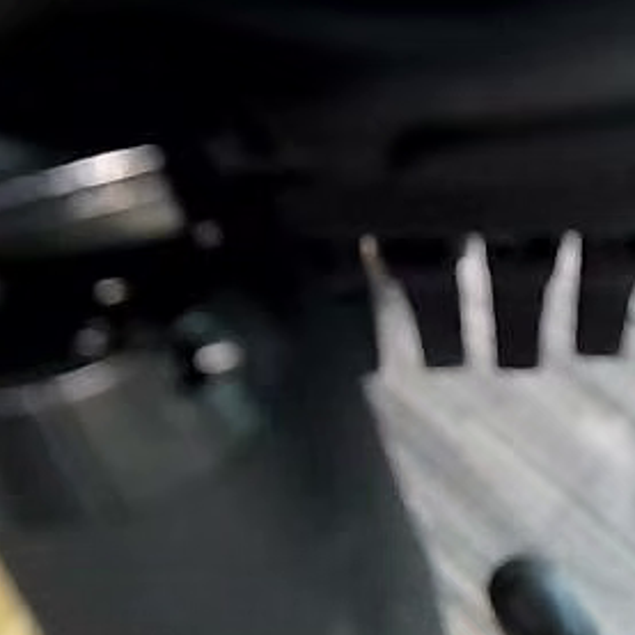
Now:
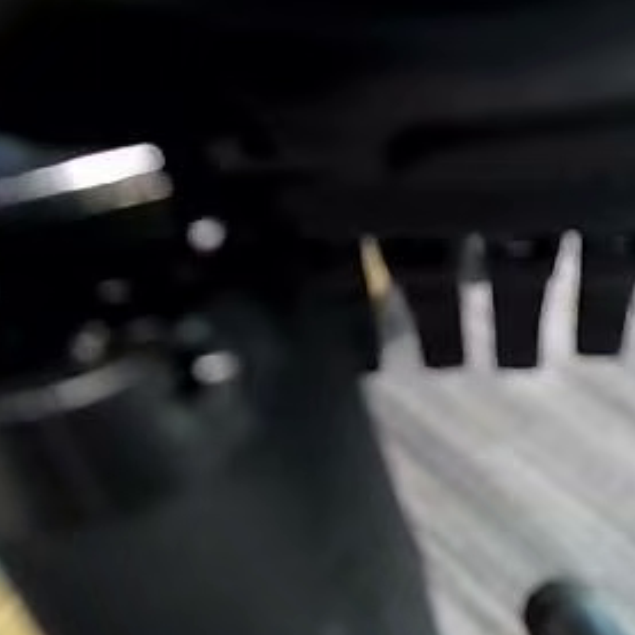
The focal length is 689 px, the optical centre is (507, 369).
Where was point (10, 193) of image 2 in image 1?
on the gripper
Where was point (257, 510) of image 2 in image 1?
on the gripper
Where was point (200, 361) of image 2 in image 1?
on the gripper
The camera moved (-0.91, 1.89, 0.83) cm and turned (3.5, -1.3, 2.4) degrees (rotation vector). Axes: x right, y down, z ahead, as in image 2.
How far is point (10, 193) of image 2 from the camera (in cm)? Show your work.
Match in image 1: it moves with the camera, so can't triangulate
Depth: about 5.5 cm
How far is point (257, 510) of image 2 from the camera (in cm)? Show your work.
Match in image 1: it moves with the camera, so can't triangulate
Depth: about 5.8 cm
